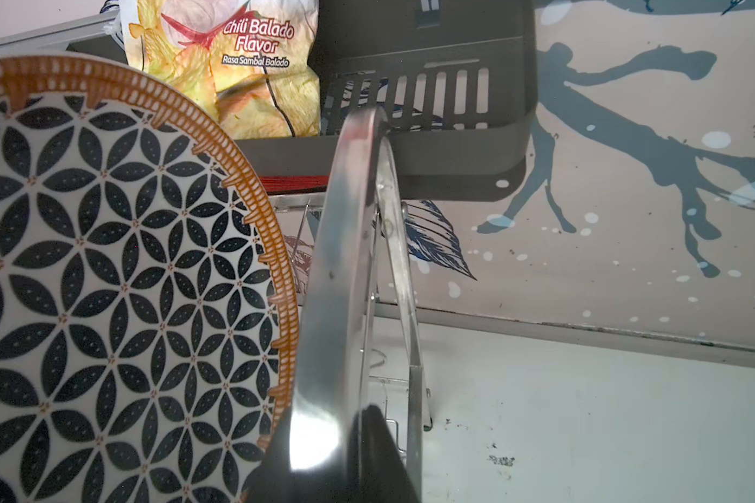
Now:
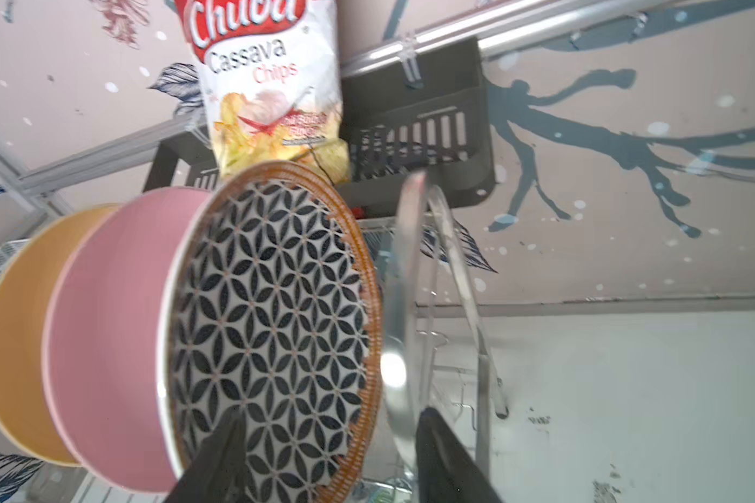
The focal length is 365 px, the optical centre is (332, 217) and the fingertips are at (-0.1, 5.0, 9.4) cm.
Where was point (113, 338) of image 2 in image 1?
out of view
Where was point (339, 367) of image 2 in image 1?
[234, 405]
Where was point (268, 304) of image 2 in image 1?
[104, 318]
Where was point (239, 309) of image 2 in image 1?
[29, 332]
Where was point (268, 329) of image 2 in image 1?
[101, 363]
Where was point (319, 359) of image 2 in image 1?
[201, 397]
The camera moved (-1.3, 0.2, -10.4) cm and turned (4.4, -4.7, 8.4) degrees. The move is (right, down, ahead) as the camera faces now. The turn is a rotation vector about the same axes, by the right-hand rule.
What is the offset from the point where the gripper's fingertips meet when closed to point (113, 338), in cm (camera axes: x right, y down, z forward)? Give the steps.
Match in image 1: out of view, so can't triangulate
Estimated depth ≈ 23.2 cm
Right of the camera ≈ -13.9 cm
Down from the camera ≈ 7.2 cm
Offset = (right, down, depth) − fingertips = (-13.9, 7.2, 23.2) − (-0.1, 5.0, 9.4) = (-13.8, 2.2, 13.8) cm
Is that point where the fingertips would close? no
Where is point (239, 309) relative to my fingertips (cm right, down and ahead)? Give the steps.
Match in image 1: (29, 332)
Lens distortion: small
Corrected for the turn = (29, 332) rotated by (-4.4, 4.7, -8.4) degrees = (89, 396)
Disparity in x = 89 − 239 = -150 px
Pixels from centre = 89 − 332 = -243 px
Depth = (focal length × move right − pixels from centre × move ahead) ÷ disparity = (365 × (-1.3) − (-243) × (-10.4)) ÷ (-150) = (-474.5 − 2527.2) ÷ (-150) = -3001.7 ÷ (-150) = 20.0 cm
Right of the camera ≈ -5.1 cm
Down from the camera ≈ 4.8 cm
Offset = (right, down, depth) − fingertips = (-5.1, 4.8, 20.0) − (-0.1, 5.0, 9.4) = (-5.0, -0.2, 10.6) cm
Is that point where the fingertips would close? no
